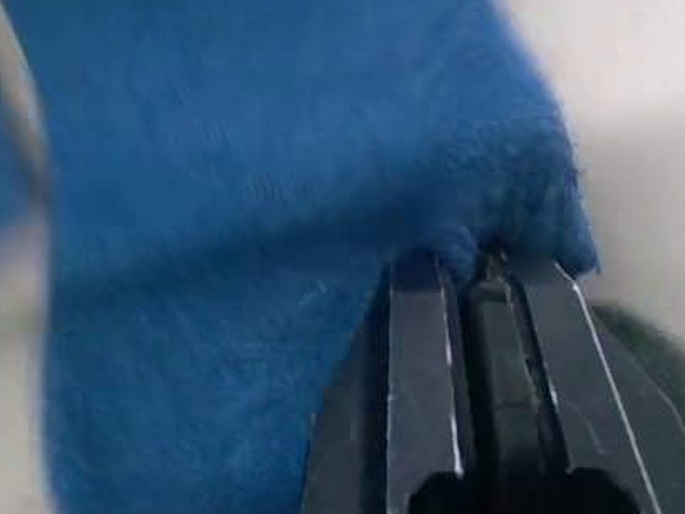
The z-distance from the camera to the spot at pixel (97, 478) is 8.9 centimeters.
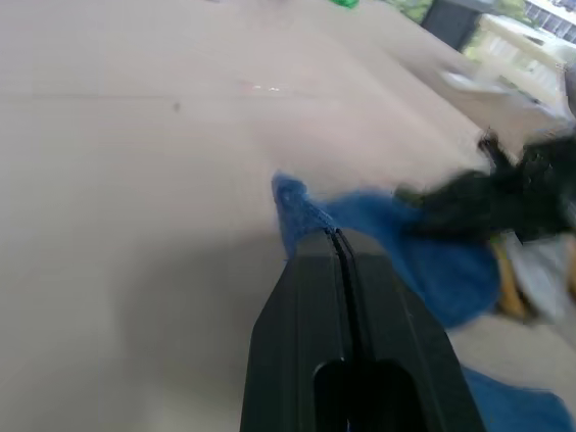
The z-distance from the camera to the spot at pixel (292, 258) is 8.1 centimeters.
